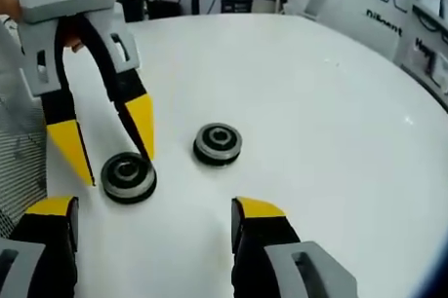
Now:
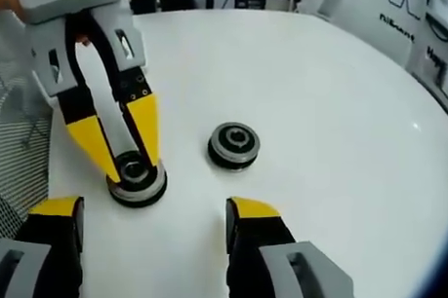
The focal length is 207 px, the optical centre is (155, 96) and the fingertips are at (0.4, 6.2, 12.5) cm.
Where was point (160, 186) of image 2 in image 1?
[150, 183]
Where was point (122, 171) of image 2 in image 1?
[115, 171]
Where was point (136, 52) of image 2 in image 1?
[130, 55]
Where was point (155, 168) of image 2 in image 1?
[148, 167]
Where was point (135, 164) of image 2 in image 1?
[127, 164]
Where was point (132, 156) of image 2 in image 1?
[124, 157]
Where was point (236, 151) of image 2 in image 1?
[219, 149]
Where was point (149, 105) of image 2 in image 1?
[146, 104]
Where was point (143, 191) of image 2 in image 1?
[135, 188]
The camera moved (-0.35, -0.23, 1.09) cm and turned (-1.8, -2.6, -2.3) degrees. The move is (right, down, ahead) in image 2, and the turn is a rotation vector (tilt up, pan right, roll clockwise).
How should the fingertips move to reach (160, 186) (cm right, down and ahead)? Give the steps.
Same point in image 1: (150, 183)
Lens distortion: small
Corrected for the turn = (150, 183) rotated by (1.8, 2.6, 2.3) degrees = (156, 175)
Disparity in y = 175 - 186 = -11 px
Pixels from centre = 175 - 96 = 79 px
Depth = (focal length × move down - pixels from centre × move ahead) / disparity = (207 × (-0.23) - 79 × 1.09) / (-11) = (-47.61 - 86.11) / (-11) = -133.72 / (-11) = 12.2 cm
Right of the camera ≈ 0.3 cm
Down from the camera ≈ 5.7 cm
Offset = (right, down, depth) - fingertips = (0.3, 5.7, 12.2) - (0.4, 6.2, 12.5) = (-0.1, -0.5, -0.3) cm
If I closed now, would that point be between the fingertips? yes
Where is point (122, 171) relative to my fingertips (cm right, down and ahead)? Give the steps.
Same point in image 1: (115, 171)
Lens distortion: small
Corrected for the turn = (115, 171) rotated by (1.8, 2.6, 2.3) degrees = (122, 162)
Disparity in y = 162 - 171 = -9 px, too small to triangulate
Estimated depth ≈ 13.6 cm
Right of the camera ≈ -2.3 cm
Down from the camera ≈ 5.2 cm
Offset = (right, down, depth) - fingertips = (-2.3, 5.2, 13.6) - (0.4, 6.2, 12.5) = (-2.7, -1.0, 1.1) cm
If I closed now, would that point be between the fingertips? maybe
